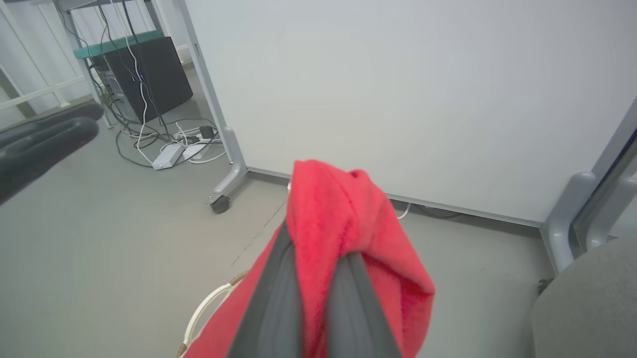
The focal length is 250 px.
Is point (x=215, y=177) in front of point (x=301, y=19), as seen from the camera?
No.
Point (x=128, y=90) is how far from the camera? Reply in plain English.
I'd say 149.6cm.
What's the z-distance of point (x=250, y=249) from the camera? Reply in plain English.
Approximately 72.2cm.
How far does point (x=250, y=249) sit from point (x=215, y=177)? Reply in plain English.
I get 46.2cm.
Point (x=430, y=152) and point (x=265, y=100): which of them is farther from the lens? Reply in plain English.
It would be point (x=265, y=100).
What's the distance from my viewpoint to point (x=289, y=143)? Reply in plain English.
78.0cm or so.
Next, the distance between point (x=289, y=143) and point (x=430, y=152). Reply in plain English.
I'd say 41.3cm.
